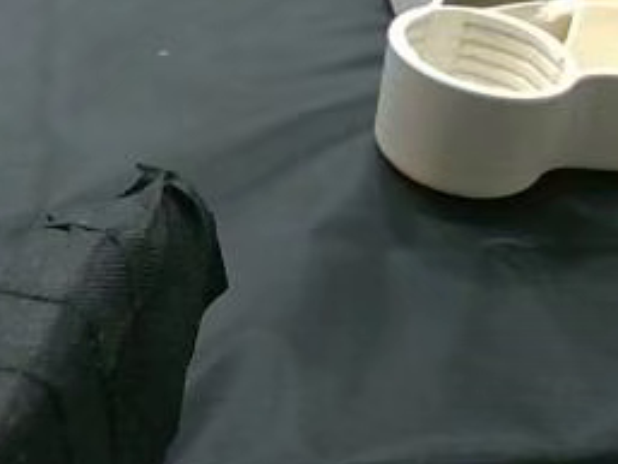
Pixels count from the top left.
(1) Does the spot at pixel <27, 304> lie beyond 4 cm of the camera?
A: Yes B: No
Solution: A
(2) What's the spatial distance between the spot at pixel <542, 78> and the spot at pixel <494, 8>?
A: 3.2 cm B: 4.6 cm
Solution: A
(3) Estimate the distance from the camera to the spot at pixel <66, 63>.
A: 60.1 cm B: 31.4 cm
Solution: B
(4) What is the depth value of the spot at pixel <494, 8>?
A: 50.9 cm B: 29.9 cm
Solution: B
(5) distance camera the spot at pixel <419, 106>
A: 26.7 cm B: 13.1 cm
Solution: A
